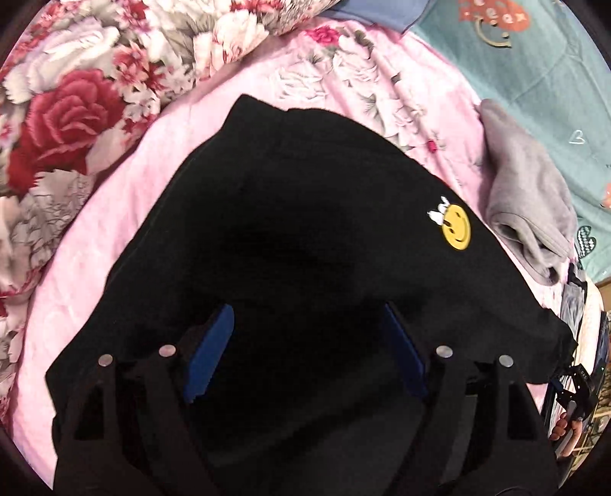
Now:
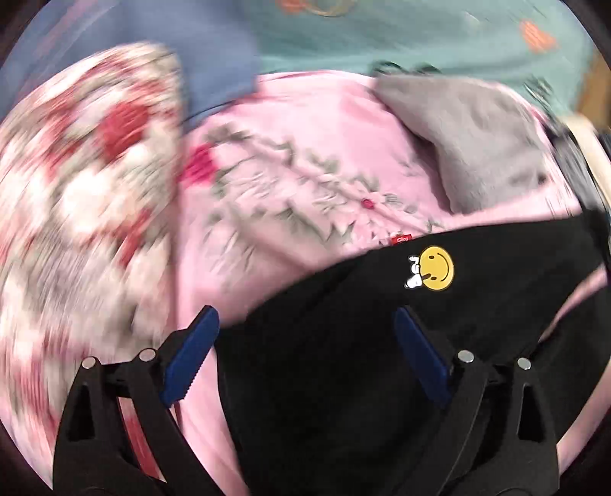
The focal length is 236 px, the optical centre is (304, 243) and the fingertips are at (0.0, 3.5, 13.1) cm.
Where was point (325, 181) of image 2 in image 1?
[412, 107]
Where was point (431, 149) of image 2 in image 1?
[493, 170]
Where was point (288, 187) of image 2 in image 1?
[381, 91]
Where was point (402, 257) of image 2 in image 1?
[437, 190]
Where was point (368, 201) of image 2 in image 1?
[433, 144]
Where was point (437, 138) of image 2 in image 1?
[508, 154]
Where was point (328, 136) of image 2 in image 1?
[428, 97]
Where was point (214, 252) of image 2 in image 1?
[296, 73]
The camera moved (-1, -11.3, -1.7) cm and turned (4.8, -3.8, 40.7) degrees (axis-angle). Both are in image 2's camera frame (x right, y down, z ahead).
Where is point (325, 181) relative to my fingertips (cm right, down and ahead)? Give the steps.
Same point in image 1: (412, 107)
Lens distortion: too large to triangulate
Estimated depth ≈ 23.9 cm
Right of the camera ≈ 2.2 cm
Down from the camera ≈ -6.5 cm
From the fingertips = (right, down, depth) - fingertips = (2.2, -6.5, 23.9) - (0.0, 3.5, 13.1) = (2.2, -10.0, 10.8) cm
If I closed now, would that point be between the fingertips? no
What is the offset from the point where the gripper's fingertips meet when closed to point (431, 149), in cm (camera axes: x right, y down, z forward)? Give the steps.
Same point in image 1: (493, 170)
Lens distortion: too large to triangulate
Estimated depth ≈ 25.0 cm
Right of the camera ≈ 16.1 cm
Down from the camera ≈ -11.9 cm
From the fingertips = (right, down, depth) - fingertips = (16.1, -11.9, 25.0) - (0.0, 3.5, 13.1) = (16.1, -15.4, 11.9) cm
If I closed now, would that point be between the fingertips? no
